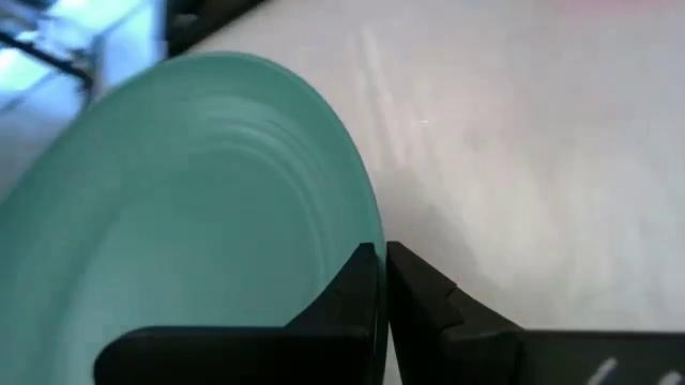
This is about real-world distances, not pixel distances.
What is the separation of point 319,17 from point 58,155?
0.24 m

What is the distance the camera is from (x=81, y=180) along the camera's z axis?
18.6cm

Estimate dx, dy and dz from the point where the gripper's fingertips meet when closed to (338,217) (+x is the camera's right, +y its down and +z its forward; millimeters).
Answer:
(-13, -11, 23)

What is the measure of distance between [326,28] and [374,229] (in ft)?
0.89

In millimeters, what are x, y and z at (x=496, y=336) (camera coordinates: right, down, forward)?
(18, 17, 42)

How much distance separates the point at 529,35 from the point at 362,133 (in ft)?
0.42

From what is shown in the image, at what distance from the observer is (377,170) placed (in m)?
0.25

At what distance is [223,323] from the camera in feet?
0.48

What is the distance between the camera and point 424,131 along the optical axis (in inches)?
9.62

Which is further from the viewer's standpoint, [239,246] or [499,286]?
[499,286]

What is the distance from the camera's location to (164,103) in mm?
175

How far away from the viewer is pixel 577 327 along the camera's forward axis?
17.6 cm

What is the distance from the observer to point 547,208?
19.6cm

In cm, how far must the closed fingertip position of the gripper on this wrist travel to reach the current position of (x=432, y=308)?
4.5

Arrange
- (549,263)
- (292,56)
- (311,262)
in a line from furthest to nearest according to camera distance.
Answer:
(292,56) > (549,263) > (311,262)

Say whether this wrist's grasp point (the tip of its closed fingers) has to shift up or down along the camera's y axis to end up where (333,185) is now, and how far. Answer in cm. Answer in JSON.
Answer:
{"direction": "up", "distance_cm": 2.3}

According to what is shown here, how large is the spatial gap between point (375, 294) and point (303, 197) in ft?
0.26

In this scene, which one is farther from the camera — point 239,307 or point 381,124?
point 381,124

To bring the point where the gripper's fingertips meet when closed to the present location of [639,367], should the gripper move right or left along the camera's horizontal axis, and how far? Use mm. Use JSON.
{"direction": "right", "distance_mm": 20}

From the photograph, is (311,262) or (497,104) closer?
(311,262)

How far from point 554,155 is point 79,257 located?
27.1cm

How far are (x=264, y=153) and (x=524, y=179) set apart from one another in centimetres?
15.2

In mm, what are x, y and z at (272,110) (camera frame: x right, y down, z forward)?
(-32, -38, 153)

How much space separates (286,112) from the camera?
0.15 metres

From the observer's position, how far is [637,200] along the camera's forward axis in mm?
177

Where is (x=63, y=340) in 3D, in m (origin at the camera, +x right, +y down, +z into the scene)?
(-0.142, 0.073, 0.173)

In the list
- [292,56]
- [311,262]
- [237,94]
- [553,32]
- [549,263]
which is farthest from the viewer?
[292,56]
